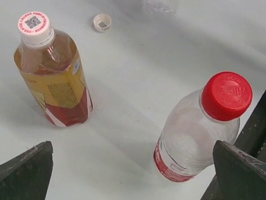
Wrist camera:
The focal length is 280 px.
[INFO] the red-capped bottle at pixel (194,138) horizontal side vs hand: right
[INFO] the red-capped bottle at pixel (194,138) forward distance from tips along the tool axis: 0.048m
